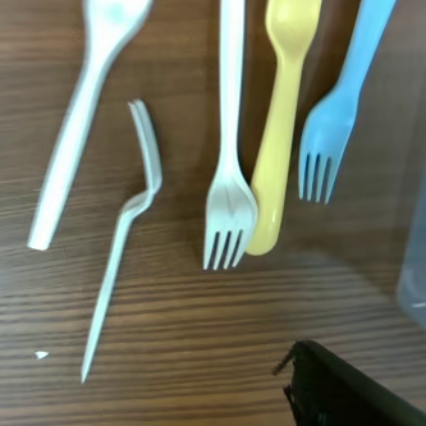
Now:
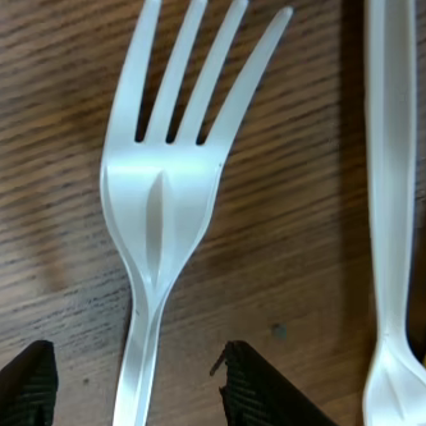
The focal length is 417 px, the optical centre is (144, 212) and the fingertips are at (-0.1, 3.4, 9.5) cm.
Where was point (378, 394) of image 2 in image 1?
[216, 198]
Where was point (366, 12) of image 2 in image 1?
out of view
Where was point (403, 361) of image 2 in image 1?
[234, 176]
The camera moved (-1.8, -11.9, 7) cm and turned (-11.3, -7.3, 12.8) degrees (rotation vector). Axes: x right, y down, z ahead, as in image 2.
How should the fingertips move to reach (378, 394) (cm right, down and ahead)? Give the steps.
Match in image 1: (216, 198)
Lens distortion: small
Corrected for the turn = (216, 198) rotated by (11.3, 7.3, -12.8) degrees = (260, 90)
Disparity in y = 90 - 394 = -304 px
Pixels from centre = 90 - 212 = -122 px
Depth = (focal length * move down - pixels from centre * move ahead) / disparity = (417 * (-11.9) - (-122) * 7) / (-304) = (-4962.3 - (-854)) / (-304) = -4108.3 / (-304) = 13.5 cm
Right of the camera: about 7.7 cm
Down from the camera: about 6.0 cm
From the fingertips = (right, down, depth) - fingertips = (7.7, 6.0, 13.5) - (-0.1, 3.4, 9.5) = (7.8, 2.6, 4.0) cm
Would closing now pinch that exact spot? no
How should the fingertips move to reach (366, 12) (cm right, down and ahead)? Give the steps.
Match in image 1: out of view, so can't triangulate
Estimated depth: about 8.0 cm
Right of the camera = (x - centre x) * depth / focal length = (366 - 144) * 8.0 / 417 = 4.3 cm
Down from the camera = (y - centre y) * depth / focal length = (12 - 212) * 8.0 / 417 = -3.8 cm
From the fingertips = (right, down, depth) - fingertips = (4.3, -3.8, 8.0) - (-0.1, 3.4, 9.5) = (4.4, -7.2, -1.5) cm
Would closing now pinch that exact spot? no
